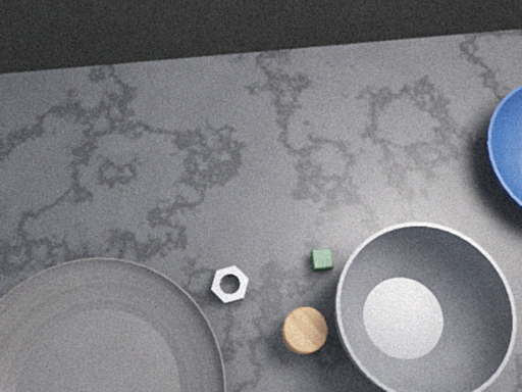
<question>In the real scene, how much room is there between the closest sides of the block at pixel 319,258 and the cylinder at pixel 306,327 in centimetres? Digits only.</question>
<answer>4</answer>
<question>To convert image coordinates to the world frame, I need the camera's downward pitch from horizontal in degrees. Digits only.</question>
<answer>71</answer>
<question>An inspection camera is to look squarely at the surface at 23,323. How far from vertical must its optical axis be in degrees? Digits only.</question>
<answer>29</answer>
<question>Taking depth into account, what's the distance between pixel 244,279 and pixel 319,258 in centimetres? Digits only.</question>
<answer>8</answer>
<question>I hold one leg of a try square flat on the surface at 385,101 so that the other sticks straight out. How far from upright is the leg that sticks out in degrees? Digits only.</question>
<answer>0</answer>
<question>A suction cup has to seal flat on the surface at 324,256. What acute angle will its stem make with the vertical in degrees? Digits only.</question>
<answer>0</answer>
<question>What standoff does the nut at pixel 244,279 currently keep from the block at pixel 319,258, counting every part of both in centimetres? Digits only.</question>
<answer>7</answer>
